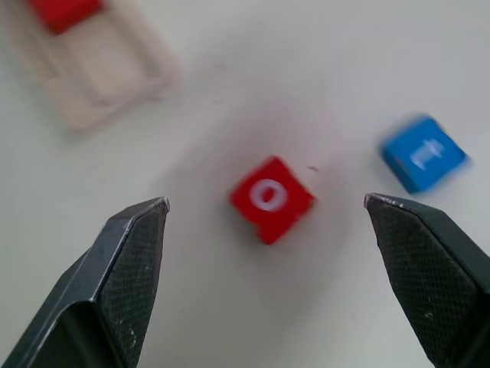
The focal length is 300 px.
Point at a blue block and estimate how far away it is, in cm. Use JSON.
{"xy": [421, 153], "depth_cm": 14.8}
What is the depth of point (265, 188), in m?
0.138
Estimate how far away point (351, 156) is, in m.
0.157
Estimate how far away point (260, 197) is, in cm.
13.7
